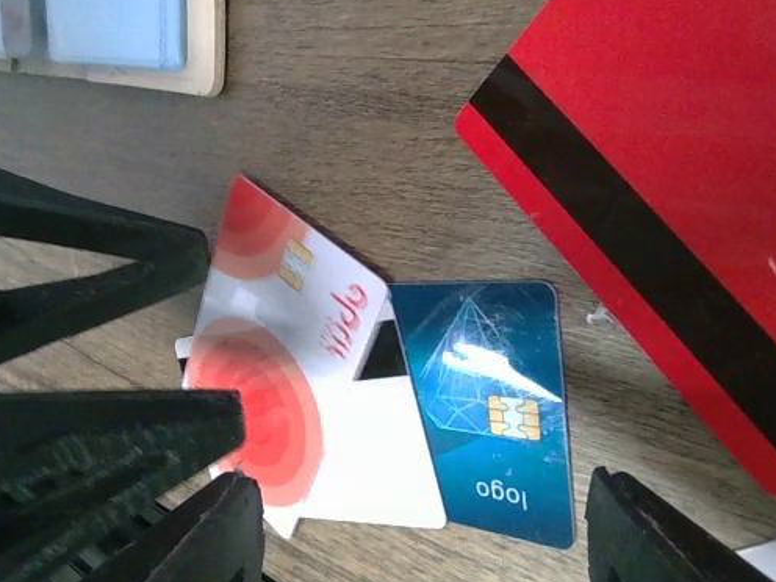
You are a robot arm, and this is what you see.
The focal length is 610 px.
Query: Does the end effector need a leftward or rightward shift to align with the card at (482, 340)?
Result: right
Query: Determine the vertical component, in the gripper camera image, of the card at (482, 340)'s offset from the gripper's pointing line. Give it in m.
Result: 0.011 metres up
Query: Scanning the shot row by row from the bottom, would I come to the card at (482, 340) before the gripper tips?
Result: no
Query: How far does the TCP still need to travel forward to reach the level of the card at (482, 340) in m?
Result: 0.034 metres
